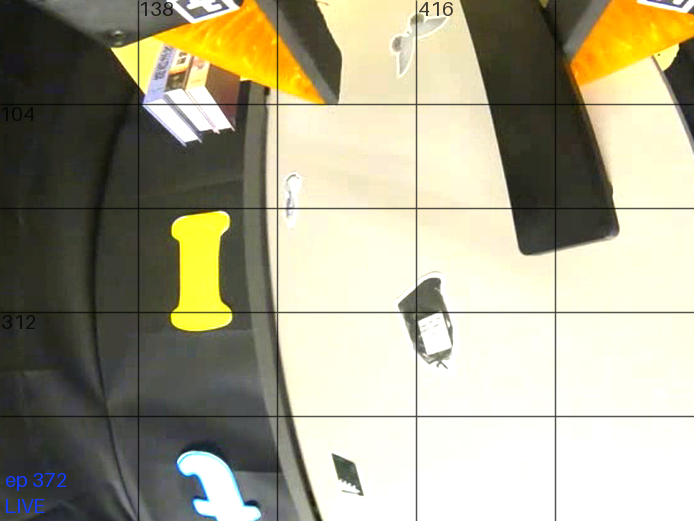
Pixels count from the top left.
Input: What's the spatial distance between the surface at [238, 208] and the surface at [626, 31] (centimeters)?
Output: The distance separating the surface at [238, 208] and the surface at [626, 31] is roughly 112.1 centimetres.
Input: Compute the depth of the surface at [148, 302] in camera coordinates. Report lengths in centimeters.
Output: The camera depth at the surface at [148, 302] is 111.4 centimetres.
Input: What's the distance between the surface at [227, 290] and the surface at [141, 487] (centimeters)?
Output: The vector from the surface at [227, 290] to the surface at [141, 487] has a length of 84.9 centimetres.
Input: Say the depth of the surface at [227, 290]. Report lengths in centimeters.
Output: In camera coordinates, the surface at [227, 290] has a depth of 110.6 centimetres.
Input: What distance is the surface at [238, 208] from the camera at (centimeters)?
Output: As far as I can tell, the surface at [238, 208] is 113.1 centimetres from the camera.
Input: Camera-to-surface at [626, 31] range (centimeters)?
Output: Relative to the camera, the surface at [626, 31] sits at a depth of 8.0 centimetres.
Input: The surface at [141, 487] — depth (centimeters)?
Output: The surface at [141, 487] has a depth from the camera of 106.1 centimetres.
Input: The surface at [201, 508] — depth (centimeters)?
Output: Seen from the camera, the surface at [201, 508] lies at a depth of 104.2 centimetres.
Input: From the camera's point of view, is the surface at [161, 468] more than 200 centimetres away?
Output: no
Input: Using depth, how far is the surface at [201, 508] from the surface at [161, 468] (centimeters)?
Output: Taking depth into account, the surface at [201, 508] and the surface at [161, 468] are 19.3 centimetres apart.
